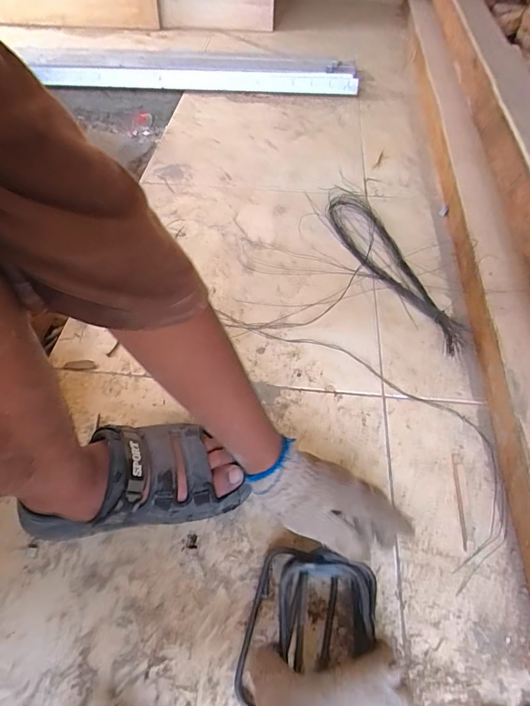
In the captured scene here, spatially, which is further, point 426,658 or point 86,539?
point 86,539

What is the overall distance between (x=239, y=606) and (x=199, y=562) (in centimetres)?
6.1

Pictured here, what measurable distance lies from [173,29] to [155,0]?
96 mm

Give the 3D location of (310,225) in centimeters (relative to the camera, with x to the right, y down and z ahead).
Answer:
(8.7, -24.7, 79.1)

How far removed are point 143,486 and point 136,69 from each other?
122.2 centimetres

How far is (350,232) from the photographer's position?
2.551ft

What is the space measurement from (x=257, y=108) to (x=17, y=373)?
43.79 inches

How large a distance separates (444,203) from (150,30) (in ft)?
4.311

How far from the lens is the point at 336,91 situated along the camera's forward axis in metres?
1.109

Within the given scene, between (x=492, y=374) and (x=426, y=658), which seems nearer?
(x=426, y=658)

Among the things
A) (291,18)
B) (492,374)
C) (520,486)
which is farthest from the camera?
(291,18)

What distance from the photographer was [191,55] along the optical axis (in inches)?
48.53

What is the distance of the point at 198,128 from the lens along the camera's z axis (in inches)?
41.45

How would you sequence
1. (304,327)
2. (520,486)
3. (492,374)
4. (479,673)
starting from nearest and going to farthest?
(479,673)
(520,486)
(492,374)
(304,327)

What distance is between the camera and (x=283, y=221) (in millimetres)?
795

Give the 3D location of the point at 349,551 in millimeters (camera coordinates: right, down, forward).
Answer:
(75, 177, 365)

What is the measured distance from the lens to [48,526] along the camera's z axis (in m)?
0.448

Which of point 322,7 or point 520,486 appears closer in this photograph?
point 520,486

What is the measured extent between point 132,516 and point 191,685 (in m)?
0.166

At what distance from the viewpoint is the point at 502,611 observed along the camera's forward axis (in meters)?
0.422

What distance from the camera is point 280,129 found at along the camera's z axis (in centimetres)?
105.9

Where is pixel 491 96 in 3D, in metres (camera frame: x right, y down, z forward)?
(0.444, -0.504, 0.803)

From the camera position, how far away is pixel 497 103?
77.7 centimetres
